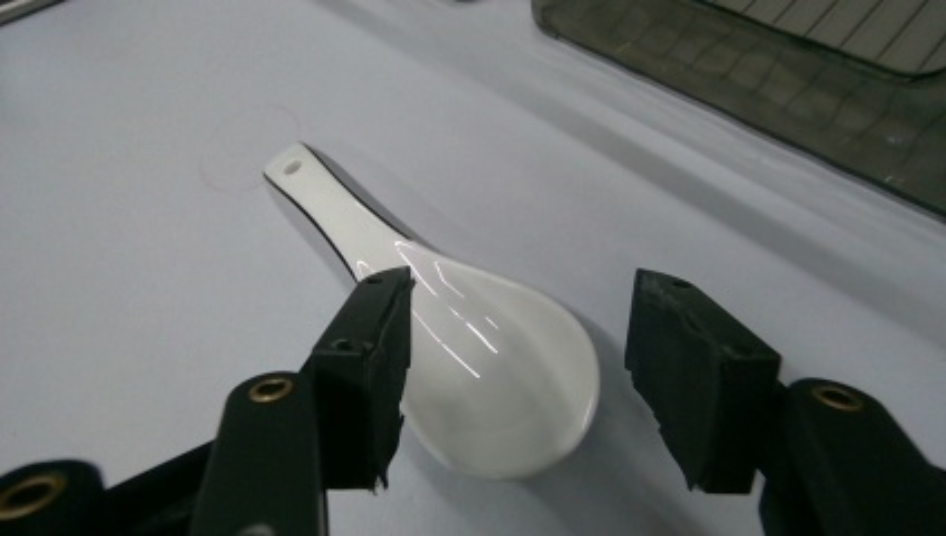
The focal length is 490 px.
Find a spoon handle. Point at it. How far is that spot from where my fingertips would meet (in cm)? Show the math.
Where the fingertips would meet: pixel (510, 296), depth ≈ 11.2 cm
Spoon handle: pixel (362, 237), depth ≈ 14.4 cm
Ahead = object depth - fingertip depth = 14.4 - 11.2 = 3.2 cm
Right of the fingertips ≈ -4.1 cm
Down from the fingertips ≈ -1.5 cm
Distance = sqrt(ahead^2 + right^2 + down^2) = sqrt(3.2^2 + (-4.1)^2 + (-1.5)^2) = 5.4 cm
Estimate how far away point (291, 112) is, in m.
0.178
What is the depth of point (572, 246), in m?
0.132
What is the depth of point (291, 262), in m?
0.148
